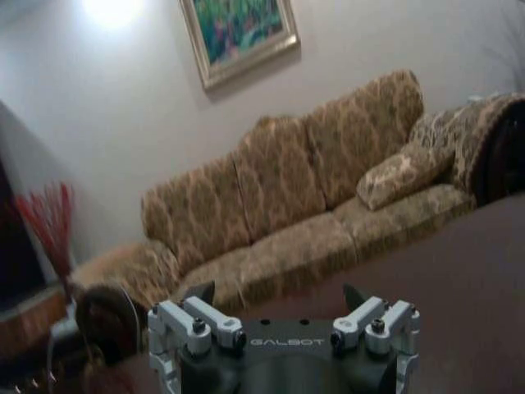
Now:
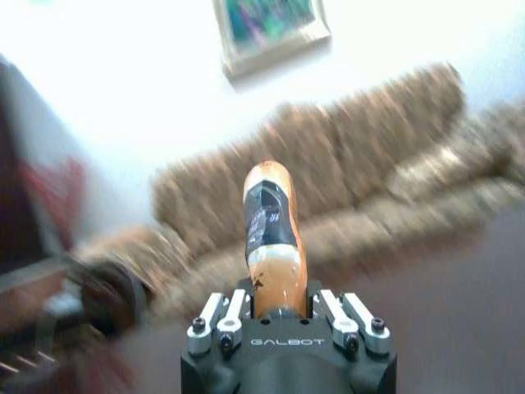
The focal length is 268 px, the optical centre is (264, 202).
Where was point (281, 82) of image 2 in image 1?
[256, 92]
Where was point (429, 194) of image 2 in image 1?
[386, 200]
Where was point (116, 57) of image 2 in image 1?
[95, 80]
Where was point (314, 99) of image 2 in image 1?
[288, 108]
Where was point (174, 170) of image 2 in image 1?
[157, 186]
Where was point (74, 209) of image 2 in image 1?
[66, 232]
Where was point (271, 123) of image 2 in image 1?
[248, 134]
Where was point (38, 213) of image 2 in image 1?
[30, 239]
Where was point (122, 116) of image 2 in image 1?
[106, 138]
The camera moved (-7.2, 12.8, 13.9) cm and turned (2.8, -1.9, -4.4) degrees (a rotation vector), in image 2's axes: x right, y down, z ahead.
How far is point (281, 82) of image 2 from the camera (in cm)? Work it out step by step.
In image 1: (256, 92)
Lens distortion: small, but non-square pixels can throw off triangulation
Estimated depth ≈ 200.8 cm
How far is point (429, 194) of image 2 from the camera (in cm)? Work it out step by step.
In image 1: (386, 200)
Lens distortion: small
Without the rotation = (386, 200) rotated by (-2.8, 1.9, 4.4) degrees = (396, 223)
Shift in x = 396 − 429 = -33 px
Pixels from centre = 396 − 264 = 132 px
Depth = (focal length × move right − pixels from centre × move ahead) ÷ shift = (268 × (-7.2) − 132 × 13.9) ÷ (-33) = (-1929.6 − 1834.8) ÷ (-33) = -3764.4 ÷ (-33) = 114.1 cm
